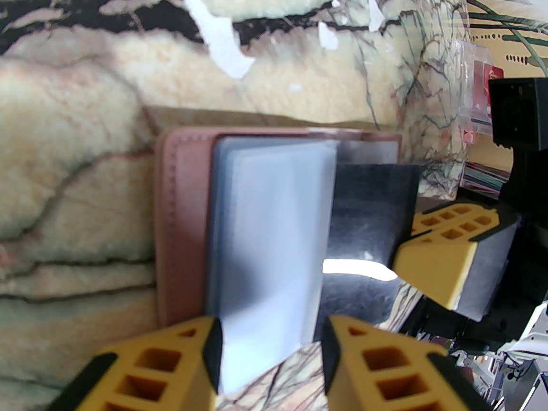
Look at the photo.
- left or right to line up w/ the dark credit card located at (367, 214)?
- Right.
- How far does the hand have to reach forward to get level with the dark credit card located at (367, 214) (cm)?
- 4.3 cm.
